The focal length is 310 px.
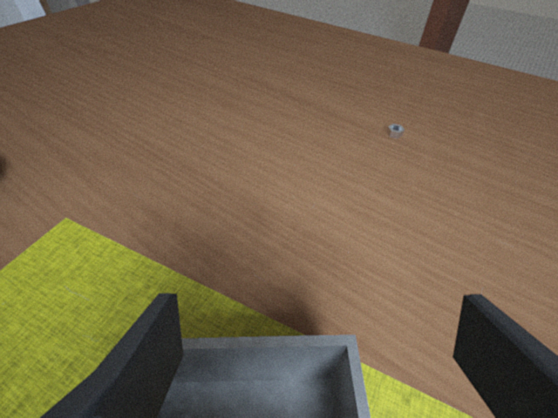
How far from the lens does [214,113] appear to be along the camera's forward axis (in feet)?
1.550

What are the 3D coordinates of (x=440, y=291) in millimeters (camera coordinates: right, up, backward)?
(146, -74, -282)

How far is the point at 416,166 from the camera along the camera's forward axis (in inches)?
15.60

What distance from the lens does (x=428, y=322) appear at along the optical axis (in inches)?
10.37

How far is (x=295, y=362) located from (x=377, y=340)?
88mm

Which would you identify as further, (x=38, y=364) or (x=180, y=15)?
(x=180, y=15)

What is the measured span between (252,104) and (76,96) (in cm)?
28.3

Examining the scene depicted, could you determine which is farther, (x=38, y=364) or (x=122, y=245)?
(x=122, y=245)

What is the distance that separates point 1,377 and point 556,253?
493 millimetres

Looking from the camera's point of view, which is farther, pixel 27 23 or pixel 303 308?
pixel 27 23

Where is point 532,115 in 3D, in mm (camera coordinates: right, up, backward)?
(387, 143, -479)

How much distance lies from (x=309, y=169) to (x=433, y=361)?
238 mm

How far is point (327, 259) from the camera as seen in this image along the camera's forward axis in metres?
0.303

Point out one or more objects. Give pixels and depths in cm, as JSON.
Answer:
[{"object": "nut", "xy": [395, 131], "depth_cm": 43.0}]

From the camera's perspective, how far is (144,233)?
12.66 inches

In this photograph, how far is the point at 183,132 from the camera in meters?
0.439

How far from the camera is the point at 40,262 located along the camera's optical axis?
29.8 cm

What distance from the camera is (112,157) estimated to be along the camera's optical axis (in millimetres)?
402
